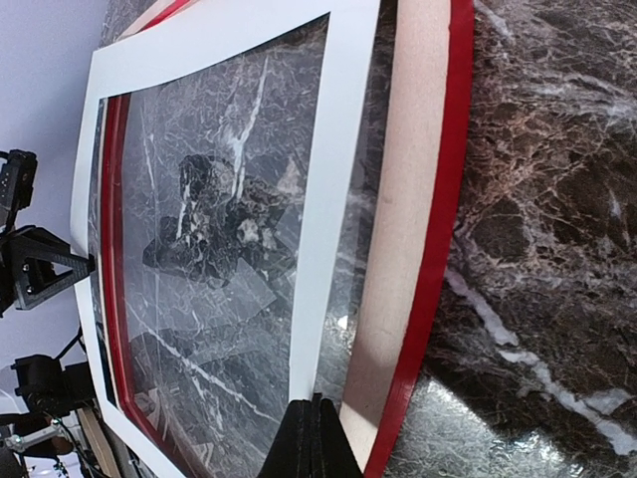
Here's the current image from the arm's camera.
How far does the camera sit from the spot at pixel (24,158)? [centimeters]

22.2 cm.

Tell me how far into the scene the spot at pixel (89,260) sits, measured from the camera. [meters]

0.268 m.

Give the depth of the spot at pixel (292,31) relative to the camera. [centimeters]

13.0 cm.

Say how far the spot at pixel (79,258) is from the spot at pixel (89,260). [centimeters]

1.0 cm.

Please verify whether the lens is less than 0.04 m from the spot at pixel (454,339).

Nope.

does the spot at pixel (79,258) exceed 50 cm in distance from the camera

Nope.

